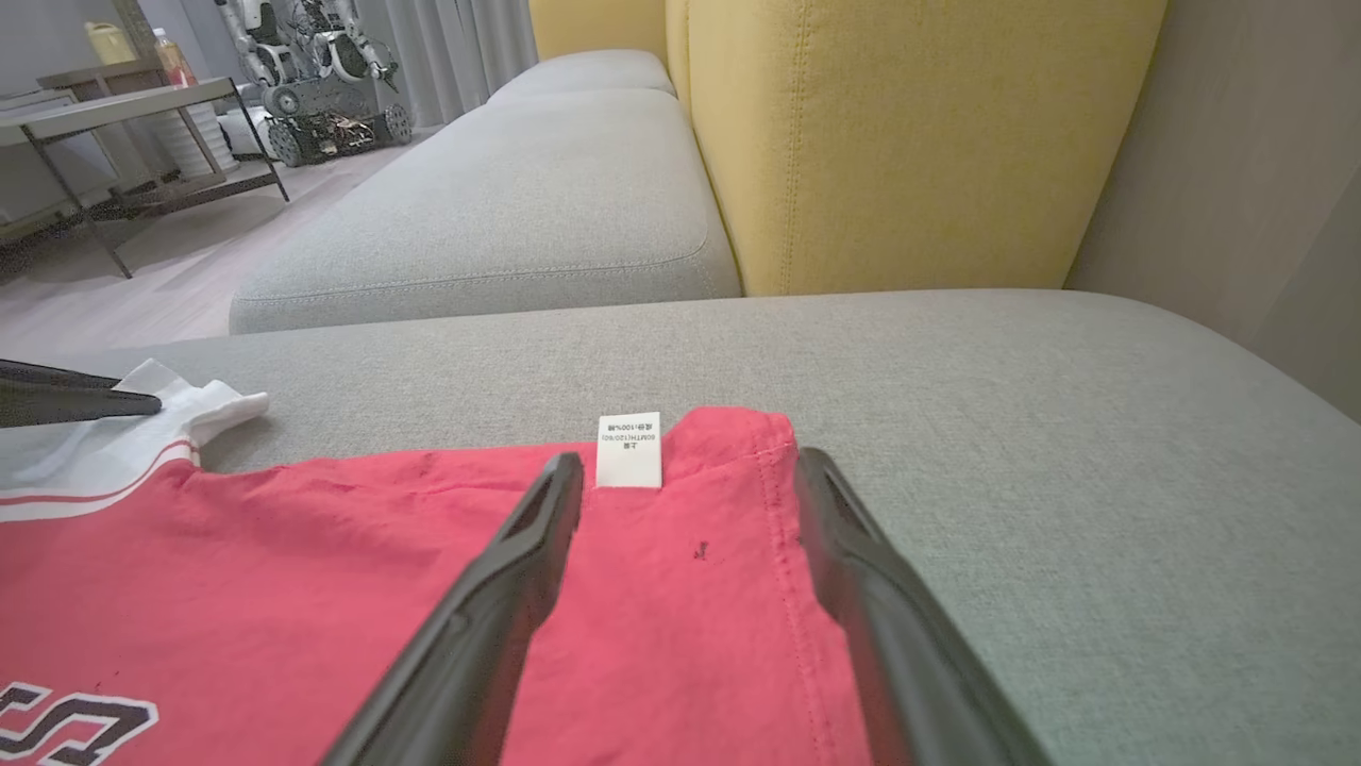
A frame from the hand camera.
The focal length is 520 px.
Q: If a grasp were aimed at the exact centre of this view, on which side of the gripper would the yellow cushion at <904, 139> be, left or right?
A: Right
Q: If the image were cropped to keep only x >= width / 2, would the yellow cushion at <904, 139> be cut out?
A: No
